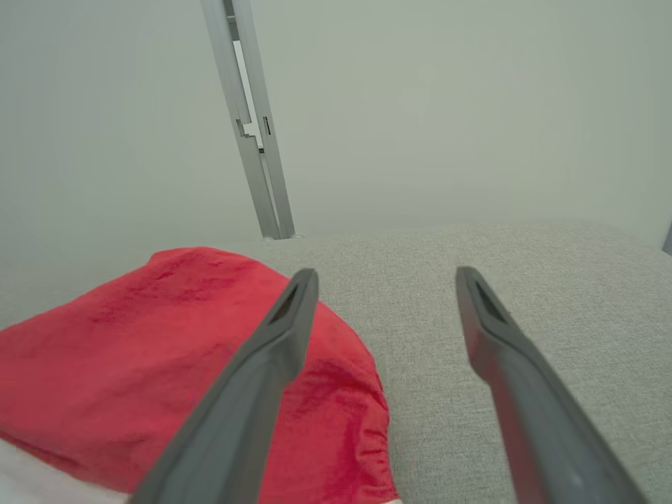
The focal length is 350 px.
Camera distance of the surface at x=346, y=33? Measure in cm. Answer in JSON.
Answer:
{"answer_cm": 62.3}
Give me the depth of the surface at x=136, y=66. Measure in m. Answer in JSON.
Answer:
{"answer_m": 0.675}
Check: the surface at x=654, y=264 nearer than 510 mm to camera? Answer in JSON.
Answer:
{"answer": true}
